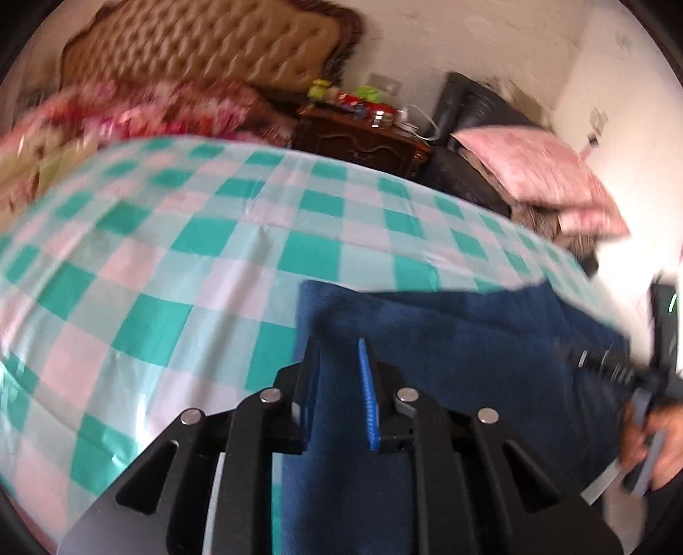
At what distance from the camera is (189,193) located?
292mm

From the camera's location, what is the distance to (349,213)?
34.2 cm

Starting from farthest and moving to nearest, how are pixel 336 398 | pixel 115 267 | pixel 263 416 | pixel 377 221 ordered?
pixel 377 221 → pixel 115 267 → pixel 336 398 → pixel 263 416

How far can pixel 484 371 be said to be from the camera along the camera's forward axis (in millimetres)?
190

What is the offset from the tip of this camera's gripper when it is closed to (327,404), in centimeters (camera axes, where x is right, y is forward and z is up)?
(-0.8, 1.2, -3.8)

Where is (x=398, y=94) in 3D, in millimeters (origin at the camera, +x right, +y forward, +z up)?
(318, 1169, 1027)

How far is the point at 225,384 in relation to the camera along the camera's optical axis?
0.505 ft

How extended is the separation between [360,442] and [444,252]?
274 millimetres

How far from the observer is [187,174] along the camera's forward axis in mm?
324

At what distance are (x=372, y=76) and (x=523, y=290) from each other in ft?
4.506

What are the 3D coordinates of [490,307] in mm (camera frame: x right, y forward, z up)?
(158, 245, -28)

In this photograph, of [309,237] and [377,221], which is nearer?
[309,237]

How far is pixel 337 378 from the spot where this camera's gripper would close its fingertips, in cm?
3.6

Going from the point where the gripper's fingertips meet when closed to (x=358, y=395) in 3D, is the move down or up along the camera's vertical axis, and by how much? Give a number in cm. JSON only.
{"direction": "down", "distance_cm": 3.6}

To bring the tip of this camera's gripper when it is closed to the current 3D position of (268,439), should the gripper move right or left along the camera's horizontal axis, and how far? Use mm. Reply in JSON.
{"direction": "left", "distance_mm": 20}

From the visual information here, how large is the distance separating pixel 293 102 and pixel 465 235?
3.618 feet

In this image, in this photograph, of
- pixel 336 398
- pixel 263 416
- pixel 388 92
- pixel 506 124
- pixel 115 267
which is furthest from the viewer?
pixel 388 92

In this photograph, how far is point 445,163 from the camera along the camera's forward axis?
90.0cm

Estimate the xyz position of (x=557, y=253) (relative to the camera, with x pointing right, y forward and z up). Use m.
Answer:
(0.587, 0.529, 0.073)

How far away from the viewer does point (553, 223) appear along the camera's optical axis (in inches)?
29.67

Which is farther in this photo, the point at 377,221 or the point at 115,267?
the point at 377,221

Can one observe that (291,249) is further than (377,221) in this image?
No

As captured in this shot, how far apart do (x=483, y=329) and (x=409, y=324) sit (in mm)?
83

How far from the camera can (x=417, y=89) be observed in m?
1.137

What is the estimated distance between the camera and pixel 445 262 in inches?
12.51

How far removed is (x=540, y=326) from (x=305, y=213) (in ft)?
1.069

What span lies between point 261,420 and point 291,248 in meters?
0.212
